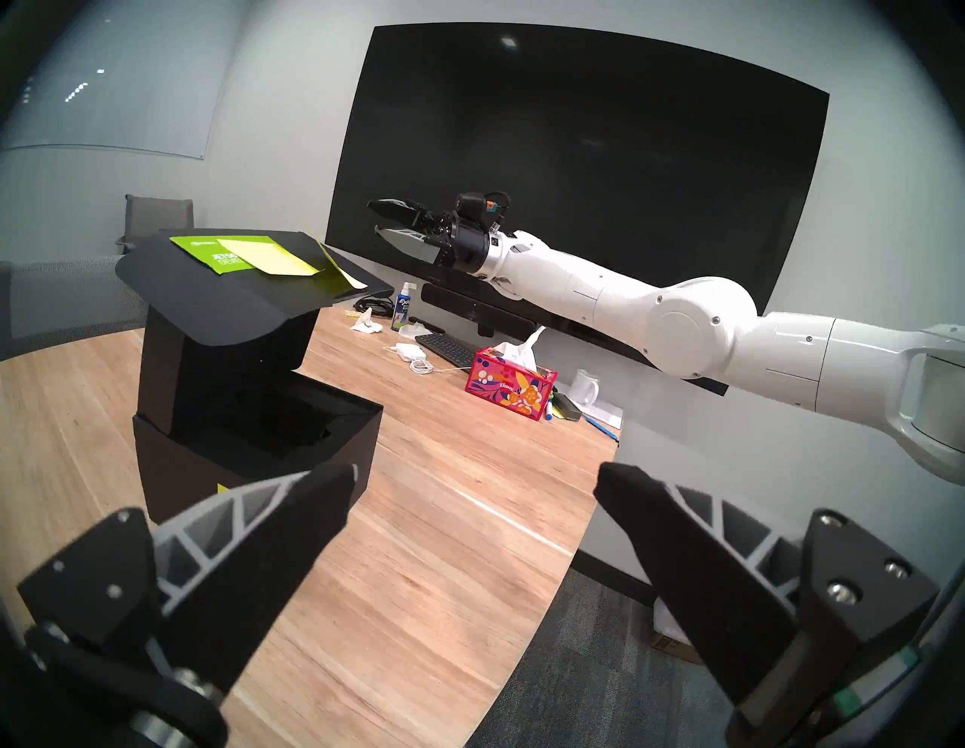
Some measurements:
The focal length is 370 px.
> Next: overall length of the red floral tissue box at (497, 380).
Best guess, 0.23 metres.
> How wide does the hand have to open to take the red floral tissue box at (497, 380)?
My estimate is 0.12 metres.
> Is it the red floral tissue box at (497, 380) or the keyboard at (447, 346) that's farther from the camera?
The more distant is the keyboard.
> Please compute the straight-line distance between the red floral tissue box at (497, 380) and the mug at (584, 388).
It's about 0.35 metres.
